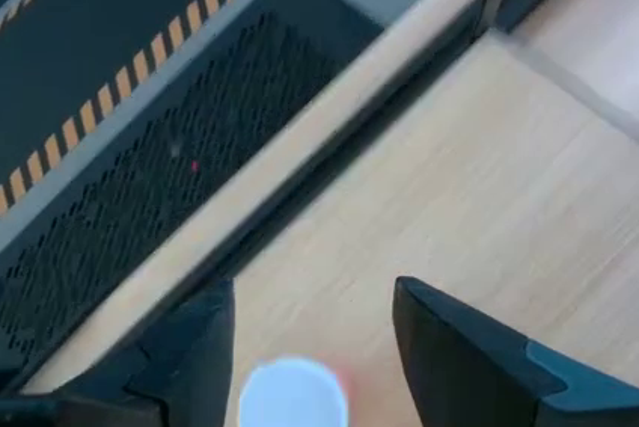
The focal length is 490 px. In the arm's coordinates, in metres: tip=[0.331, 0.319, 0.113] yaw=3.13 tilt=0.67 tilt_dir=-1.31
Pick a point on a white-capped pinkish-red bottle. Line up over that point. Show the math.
White-capped pinkish-red bottle: pixel (294, 415)
Going straight down, the gripper lands at: (339, 325)
Error right in the picture ≈ -0.007 m
Error up in the picture ≈ -0.025 m
Picture right, in the arm's axes = (cos(yaw), sin(yaw)) = (cos(3.13), sin(3.13)) = (-1.000, 0.012)
Picture up, in the arm's axes = (-sin(yaw), cos(yaw)) = (-0.012, -1.000)
Move = error right · picture right + error up · picture up = -0.007 · (-1.000, 0.012) + (-0.025) · (-0.012, -1.000) = (0.007, 0.025) m
New position = tip + move = (0.331, 0.319) + (0.007, 0.025) = (0.338, 0.344) m
Distance to move = √(0.007² + 0.025²) = 0.026 m
Lined up before moving (within 0.02 m)? 0.026 ≥ 0.02, so no
